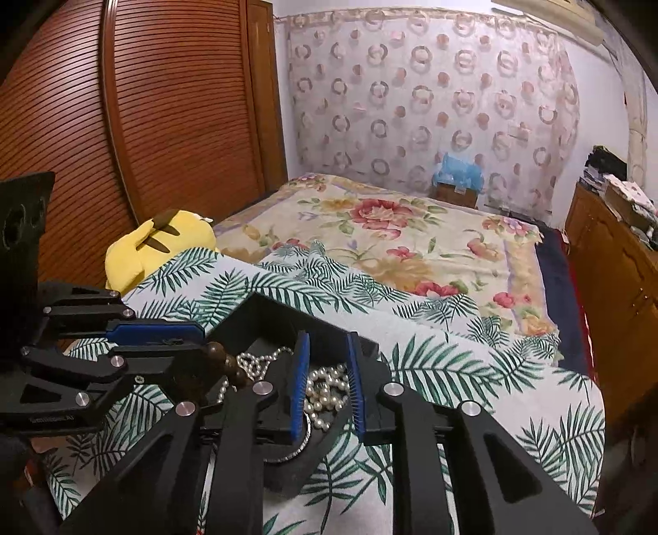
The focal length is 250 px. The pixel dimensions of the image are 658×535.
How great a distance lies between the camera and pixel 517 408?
0.163 m

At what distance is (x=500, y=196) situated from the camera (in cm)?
149.2

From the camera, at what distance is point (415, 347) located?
234mm

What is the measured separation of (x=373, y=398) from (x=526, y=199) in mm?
2045

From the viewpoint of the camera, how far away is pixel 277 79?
159.5 centimetres

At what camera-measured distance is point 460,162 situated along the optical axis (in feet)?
5.003

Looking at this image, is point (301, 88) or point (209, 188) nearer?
point (209, 188)

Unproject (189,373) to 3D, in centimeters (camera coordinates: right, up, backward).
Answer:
(-7.3, -5.1, -11.3)

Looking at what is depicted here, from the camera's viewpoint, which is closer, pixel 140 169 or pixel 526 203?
pixel 140 169

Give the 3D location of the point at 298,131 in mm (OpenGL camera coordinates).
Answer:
(-256, 1286, -1968)

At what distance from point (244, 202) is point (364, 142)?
1148 millimetres

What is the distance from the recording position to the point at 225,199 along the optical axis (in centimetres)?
109.5

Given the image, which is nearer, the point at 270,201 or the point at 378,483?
the point at 378,483

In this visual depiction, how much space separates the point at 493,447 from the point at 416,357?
0.607ft

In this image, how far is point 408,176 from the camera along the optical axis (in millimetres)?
1807

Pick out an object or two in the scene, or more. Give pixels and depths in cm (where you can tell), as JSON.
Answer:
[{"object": "yellow plush toy", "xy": [158, 243], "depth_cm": 59.8}, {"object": "thin metal ring", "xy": [303, 443]}, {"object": "floral bedspread", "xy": [391, 231], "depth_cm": 96.1}, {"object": "pearl necklace", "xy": [325, 391]}, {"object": "palm-leaf cloth", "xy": [452, 371], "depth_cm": 20.9}]

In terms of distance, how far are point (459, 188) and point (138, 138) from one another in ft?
5.928

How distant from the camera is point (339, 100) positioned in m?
1.640
